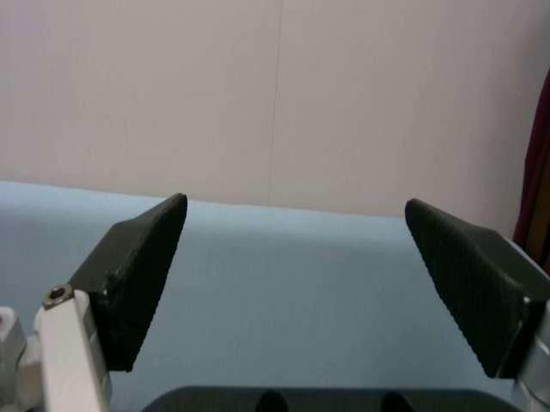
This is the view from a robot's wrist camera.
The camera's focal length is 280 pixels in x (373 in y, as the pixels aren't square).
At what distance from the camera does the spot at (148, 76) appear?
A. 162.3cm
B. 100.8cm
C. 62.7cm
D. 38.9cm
C
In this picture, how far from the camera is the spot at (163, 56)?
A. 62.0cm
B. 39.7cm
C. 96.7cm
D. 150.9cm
A
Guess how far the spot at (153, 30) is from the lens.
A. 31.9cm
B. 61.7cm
B
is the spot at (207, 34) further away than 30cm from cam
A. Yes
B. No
A
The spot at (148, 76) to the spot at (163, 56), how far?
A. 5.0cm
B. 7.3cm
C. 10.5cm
A
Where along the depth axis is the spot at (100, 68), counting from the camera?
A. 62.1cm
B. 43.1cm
A
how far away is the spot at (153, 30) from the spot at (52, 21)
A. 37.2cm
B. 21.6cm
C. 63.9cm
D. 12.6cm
B
